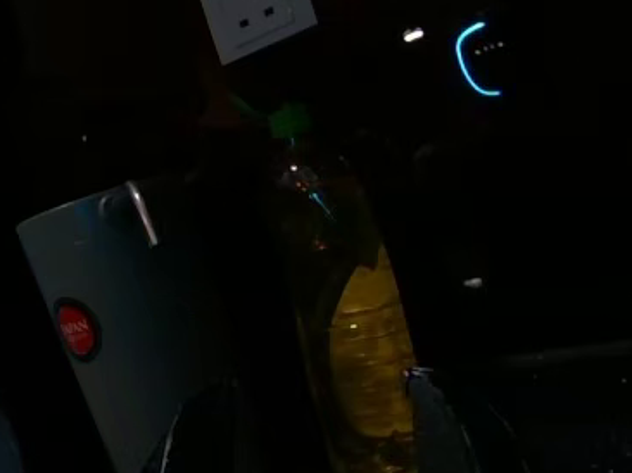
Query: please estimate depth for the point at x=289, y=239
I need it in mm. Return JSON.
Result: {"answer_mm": 461}
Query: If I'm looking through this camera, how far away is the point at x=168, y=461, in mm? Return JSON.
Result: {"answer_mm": 81}
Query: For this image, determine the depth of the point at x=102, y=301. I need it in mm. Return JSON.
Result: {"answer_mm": 447}
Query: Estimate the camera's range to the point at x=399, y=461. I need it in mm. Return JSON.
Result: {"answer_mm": 460}
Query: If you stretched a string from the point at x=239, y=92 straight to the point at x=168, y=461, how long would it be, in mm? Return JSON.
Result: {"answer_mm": 467}
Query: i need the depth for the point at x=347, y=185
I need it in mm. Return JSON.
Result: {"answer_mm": 446}
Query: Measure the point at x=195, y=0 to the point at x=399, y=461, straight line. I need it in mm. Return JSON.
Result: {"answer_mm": 364}
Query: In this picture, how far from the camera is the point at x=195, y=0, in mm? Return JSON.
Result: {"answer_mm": 523}
